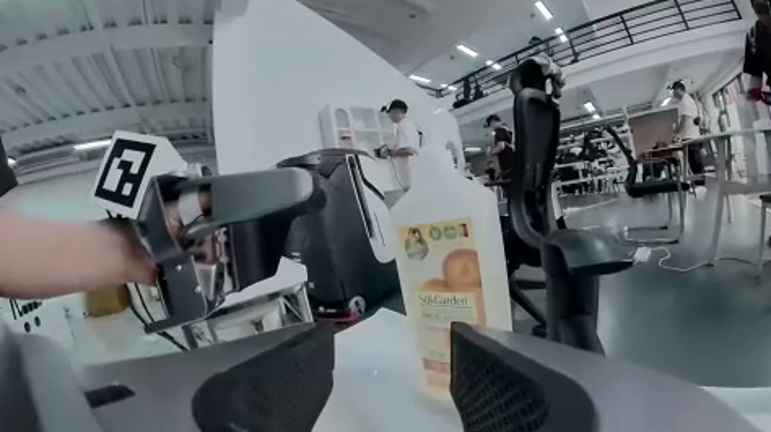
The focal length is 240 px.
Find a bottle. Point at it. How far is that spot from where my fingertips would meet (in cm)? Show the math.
Where the fingertips would meet: pixel (374, 318), depth ≈ 10.7 cm
Bottle: pixel (444, 220), depth ≈ 20.8 cm
Forward = object depth - fingertip depth = 20.8 - 10.7 = 10.1 cm
Right of the fingertips ≈ 5.4 cm
Down from the fingertips ≈ -3.8 cm
Total distance = √(forward² + right² + down²) = √(10.1² + 5.4² + (-3.8)²) = 12.1 cm
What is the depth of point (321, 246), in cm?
140.7
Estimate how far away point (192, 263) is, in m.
0.152
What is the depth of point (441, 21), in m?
5.955
